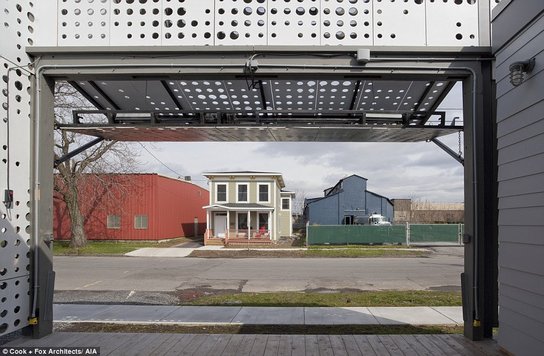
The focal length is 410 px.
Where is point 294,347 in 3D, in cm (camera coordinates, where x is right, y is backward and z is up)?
(29, -517, -212)

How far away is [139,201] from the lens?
27.9 meters

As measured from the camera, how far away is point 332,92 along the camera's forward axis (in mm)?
7195

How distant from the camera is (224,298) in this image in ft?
32.0

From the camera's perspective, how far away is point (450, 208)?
75.4 metres

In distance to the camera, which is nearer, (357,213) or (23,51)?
(23,51)

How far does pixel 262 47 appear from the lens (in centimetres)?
552

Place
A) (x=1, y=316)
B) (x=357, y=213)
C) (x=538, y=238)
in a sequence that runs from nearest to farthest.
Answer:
(x=538, y=238)
(x=1, y=316)
(x=357, y=213)

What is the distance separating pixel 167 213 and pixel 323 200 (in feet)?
49.6

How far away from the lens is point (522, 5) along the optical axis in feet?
14.2

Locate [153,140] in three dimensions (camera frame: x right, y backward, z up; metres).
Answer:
(-2.25, -7.88, 0.71)

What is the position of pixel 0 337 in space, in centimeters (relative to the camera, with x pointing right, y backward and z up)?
(-371, -566, -218)

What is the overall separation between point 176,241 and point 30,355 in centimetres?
2618

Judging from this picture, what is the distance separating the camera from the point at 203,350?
5.08m

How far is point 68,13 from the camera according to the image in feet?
18.9

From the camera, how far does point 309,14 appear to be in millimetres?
5664

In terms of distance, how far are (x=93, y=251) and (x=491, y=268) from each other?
848 inches

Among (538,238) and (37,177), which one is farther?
(37,177)

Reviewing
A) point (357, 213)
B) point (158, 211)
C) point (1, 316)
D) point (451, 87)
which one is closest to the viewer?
point (1, 316)

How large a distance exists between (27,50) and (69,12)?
772 millimetres

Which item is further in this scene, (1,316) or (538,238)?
(1,316)

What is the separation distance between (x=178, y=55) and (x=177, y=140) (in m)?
2.41

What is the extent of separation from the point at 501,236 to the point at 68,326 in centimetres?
643
